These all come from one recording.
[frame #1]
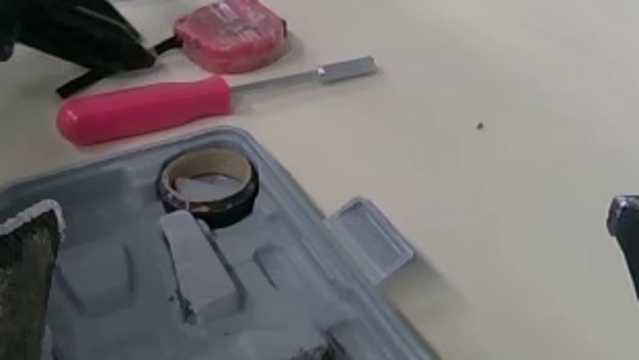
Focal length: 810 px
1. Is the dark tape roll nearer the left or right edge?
Left.
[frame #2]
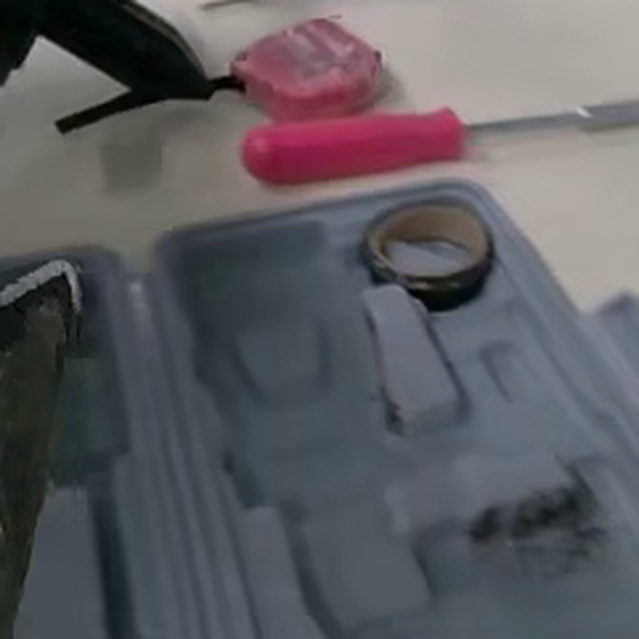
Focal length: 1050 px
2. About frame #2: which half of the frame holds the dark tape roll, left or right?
Right.
